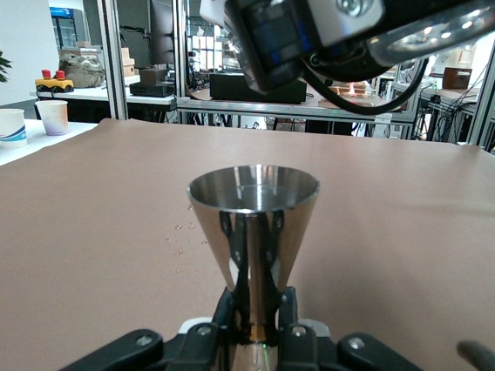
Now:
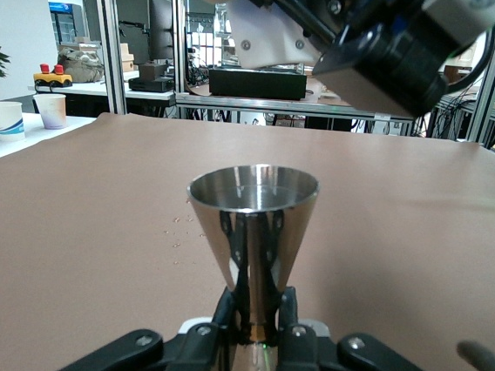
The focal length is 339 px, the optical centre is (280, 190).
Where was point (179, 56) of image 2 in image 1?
[180, 60]
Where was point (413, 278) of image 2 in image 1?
[415, 284]
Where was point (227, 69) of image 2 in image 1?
[227, 73]
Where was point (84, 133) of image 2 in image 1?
[86, 139]
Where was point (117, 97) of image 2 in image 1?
[118, 103]
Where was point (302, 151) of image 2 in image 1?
[303, 155]
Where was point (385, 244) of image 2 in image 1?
[386, 250]
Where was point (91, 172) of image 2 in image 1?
[92, 178]
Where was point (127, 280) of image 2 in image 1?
[130, 289]
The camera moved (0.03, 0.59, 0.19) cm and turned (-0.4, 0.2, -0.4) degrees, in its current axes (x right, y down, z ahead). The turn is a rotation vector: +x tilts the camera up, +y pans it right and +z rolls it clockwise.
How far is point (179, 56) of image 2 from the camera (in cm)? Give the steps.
Same point in image 1: (180, 60)
Lens distortion: small
Corrected for the turn = (180, 60) rotated by (0.4, -0.2, 0.4) degrees = (179, 56)
Shift in x = 179 - 179 = 0 px, too small to triangulate
Depth: about 162.1 cm
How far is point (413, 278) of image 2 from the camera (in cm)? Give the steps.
Same point in image 1: (415, 284)
Lens distortion: small
Corrected for the turn = (415, 284) rotated by (0.4, -0.2, 0.4) degrees = (413, 282)
Shift in y = 282 - 278 = 4 px, too small to triangulate
Depth: about 39.7 cm
